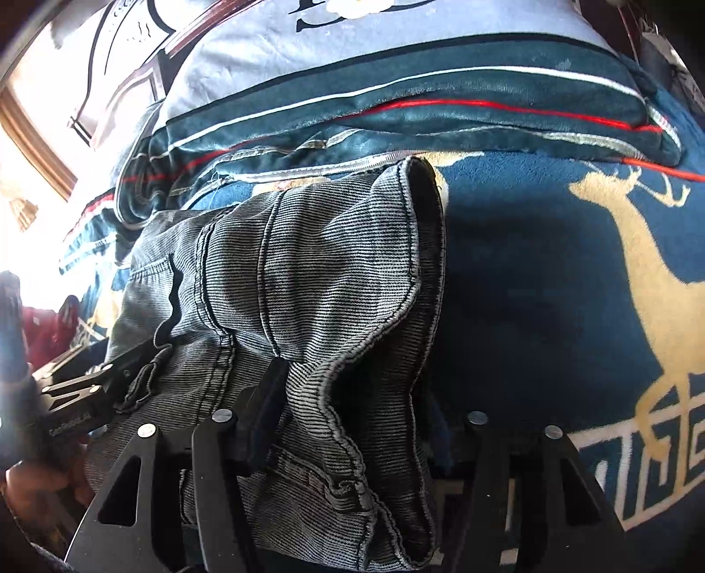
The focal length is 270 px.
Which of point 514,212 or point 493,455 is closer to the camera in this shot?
point 493,455

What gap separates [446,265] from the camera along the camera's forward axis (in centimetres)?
13.7

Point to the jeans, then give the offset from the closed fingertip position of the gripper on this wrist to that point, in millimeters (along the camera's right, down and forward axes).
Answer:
[317,273], offset (-13, -44, -28)

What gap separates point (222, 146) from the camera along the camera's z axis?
264 mm

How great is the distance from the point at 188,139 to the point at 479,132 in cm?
33.3

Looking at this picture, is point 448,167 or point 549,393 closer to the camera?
point 549,393

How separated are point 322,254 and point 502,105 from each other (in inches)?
7.58

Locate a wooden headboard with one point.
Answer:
[115,88]

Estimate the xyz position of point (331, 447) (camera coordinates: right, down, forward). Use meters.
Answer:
(-0.006, 0.051, 0.081)

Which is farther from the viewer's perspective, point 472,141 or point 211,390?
point 472,141

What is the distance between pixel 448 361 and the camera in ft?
0.38

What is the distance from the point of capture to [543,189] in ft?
0.42

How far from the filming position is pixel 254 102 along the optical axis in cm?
23.6

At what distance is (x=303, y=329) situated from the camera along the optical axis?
0.10m

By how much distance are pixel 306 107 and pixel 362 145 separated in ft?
0.29

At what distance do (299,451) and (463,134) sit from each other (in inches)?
8.71

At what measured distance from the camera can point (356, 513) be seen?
0.222 feet

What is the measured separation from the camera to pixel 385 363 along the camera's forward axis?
0.09 metres

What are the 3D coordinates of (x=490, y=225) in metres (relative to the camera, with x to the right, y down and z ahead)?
(0.079, -0.039, 0.134)
